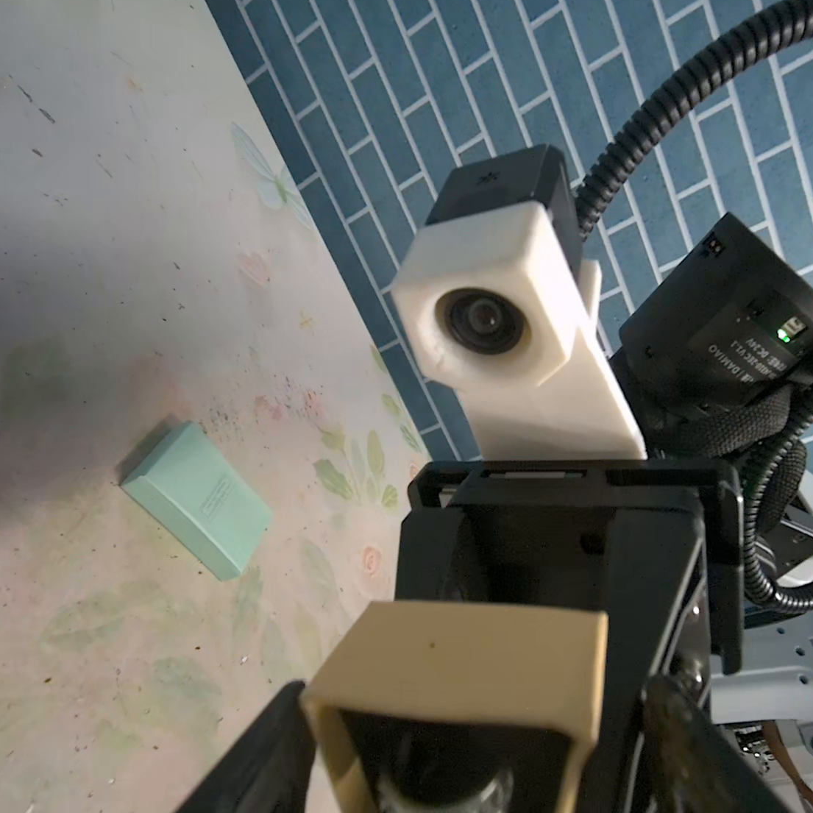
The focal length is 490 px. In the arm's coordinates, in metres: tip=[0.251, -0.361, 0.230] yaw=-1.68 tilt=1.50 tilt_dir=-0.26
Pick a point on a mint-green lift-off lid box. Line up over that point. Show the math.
Mint-green lift-off lid box: pixel (186, 483)
Where the gripper would land: left of the image
Error right in the image: about 0.014 m
Error up in the image: about 0.157 m
Image right, in the arm's axes = (cos(yaw), sin(yaw)) = (cos(-1.68), sin(-1.68)) = (-0.109, -0.994)
Image up, in the arm's axes = (-sin(yaw), cos(yaw)) = (0.994, -0.109)
Move = error right * image right + error up * image up = 0.014 * (-0.109, -0.994) + 0.157 * (0.994, -0.109) = (0.155, -0.031) m
Goal = tip + move = (0.251, -0.361) + (0.155, -0.031) = (0.406, -0.392) m
Distance to move = sqrt(0.155^2 + (-0.031)^2) = 0.158 m
Already lined up (within 0.02 m)? 0.158 >= 0.02, so no
